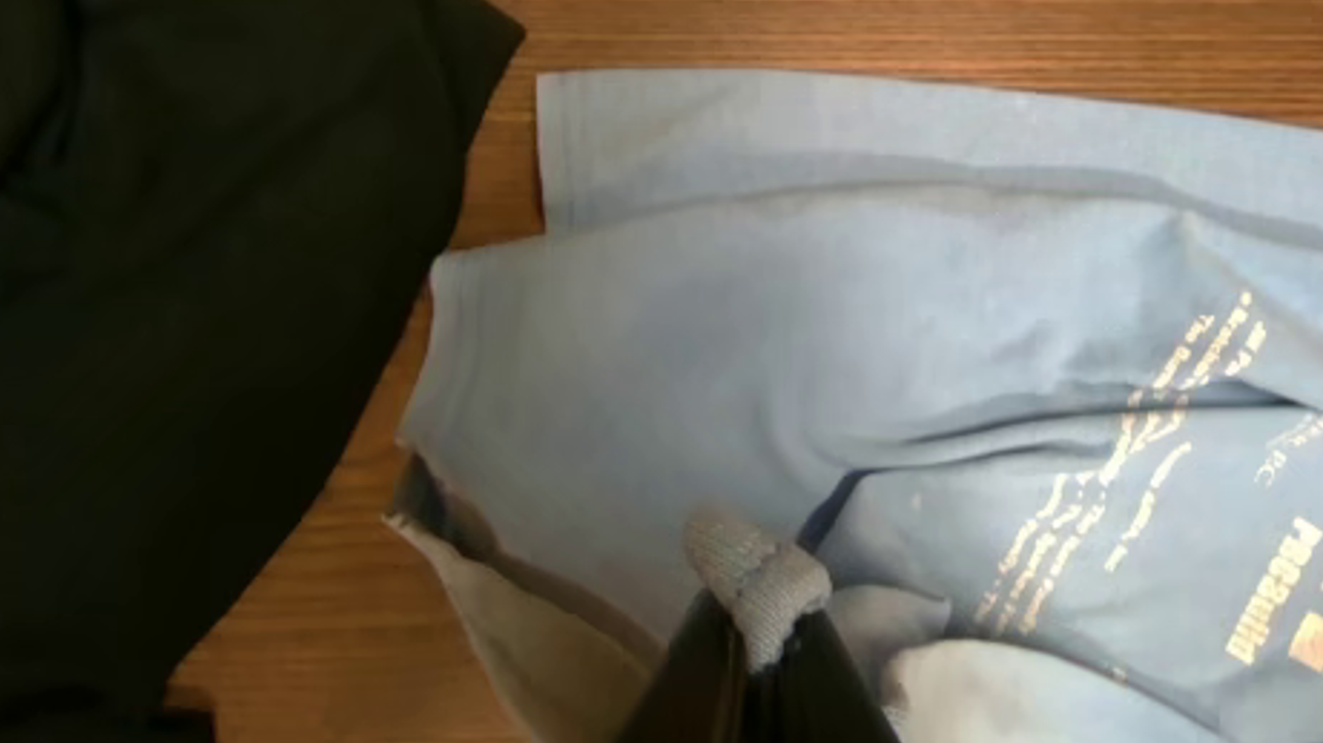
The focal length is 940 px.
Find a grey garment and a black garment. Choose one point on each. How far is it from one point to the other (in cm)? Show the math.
Grey garment: at (1249, 420), depth: about 33.1 cm
Black garment: at (170, 84), depth: about 29.2 cm
Gap in the image plane: about 37.7 cm
Depth gap = 33.1 - 29.2 = 3.9 cm
Distance = sqrt(gap in the image plane^2 + depth gap^2) = sqrt(37.7^2 + 3.9^2) = 37.9 cm
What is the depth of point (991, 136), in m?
0.329
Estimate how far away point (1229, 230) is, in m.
0.331
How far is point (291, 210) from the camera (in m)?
0.295
